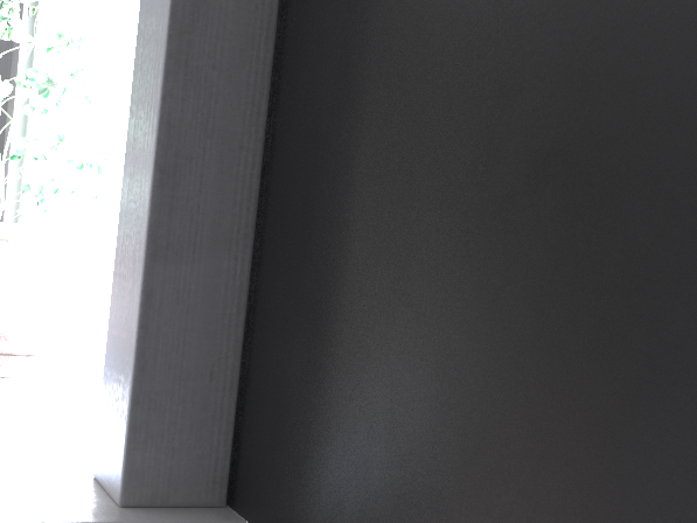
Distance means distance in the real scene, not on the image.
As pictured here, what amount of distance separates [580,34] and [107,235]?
2352 mm

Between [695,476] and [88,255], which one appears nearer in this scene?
[695,476]

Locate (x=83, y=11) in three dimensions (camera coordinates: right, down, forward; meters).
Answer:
(-0.70, -0.66, 2.89)

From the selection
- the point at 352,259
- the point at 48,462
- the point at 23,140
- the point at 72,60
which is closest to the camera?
the point at 352,259

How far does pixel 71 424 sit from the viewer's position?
1.85 m

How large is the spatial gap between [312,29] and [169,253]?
32cm

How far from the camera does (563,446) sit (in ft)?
2.25

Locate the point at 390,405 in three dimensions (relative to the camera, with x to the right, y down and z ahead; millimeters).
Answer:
(38, 131, 933)

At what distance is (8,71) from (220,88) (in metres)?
2.80

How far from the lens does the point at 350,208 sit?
1068mm

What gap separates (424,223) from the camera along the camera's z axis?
91 cm

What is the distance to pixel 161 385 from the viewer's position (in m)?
1.28

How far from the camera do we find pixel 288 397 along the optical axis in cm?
117

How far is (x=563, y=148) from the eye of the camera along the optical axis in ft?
2.40

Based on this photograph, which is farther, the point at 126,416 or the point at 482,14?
the point at 126,416

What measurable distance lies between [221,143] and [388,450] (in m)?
0.53

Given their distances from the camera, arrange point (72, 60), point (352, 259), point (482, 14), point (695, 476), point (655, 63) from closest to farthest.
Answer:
1. point (695, 476)
2. point (655, 63)
3. point (482, 14)
4. point (352, 259)
5. point (72, 60)

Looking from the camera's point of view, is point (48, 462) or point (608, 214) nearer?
point (608, 214)

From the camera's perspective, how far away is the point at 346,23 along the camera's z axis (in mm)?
1134

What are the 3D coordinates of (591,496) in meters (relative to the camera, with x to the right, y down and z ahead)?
(0.16, 0.15, 0.65)

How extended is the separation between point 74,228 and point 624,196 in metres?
2.41

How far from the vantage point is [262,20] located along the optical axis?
1321mm

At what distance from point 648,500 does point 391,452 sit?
35 cm
